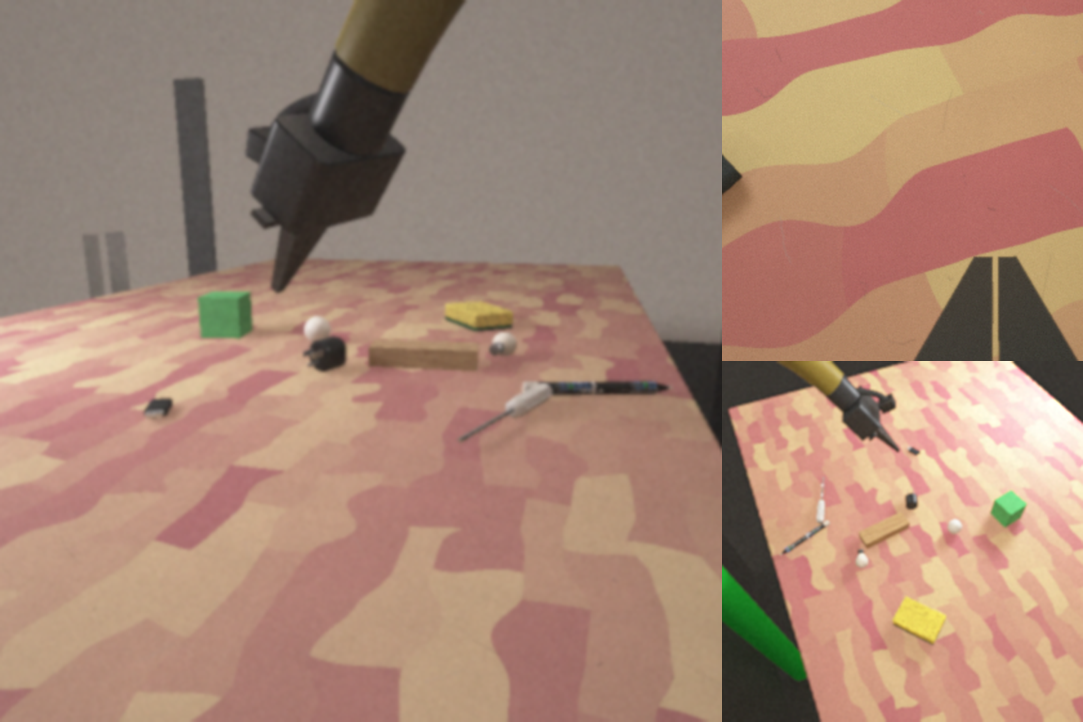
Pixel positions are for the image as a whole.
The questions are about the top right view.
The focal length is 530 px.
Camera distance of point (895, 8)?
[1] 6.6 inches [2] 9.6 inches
[2] 9.6 inches
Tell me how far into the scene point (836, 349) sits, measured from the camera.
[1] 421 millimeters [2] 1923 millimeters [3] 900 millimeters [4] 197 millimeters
[4] 197 millimeters
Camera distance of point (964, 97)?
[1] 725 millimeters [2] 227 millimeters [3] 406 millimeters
[2] 227 millimeters
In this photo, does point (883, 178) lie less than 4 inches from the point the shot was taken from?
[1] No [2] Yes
[1] No
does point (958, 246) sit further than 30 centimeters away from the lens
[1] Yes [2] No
[2] No
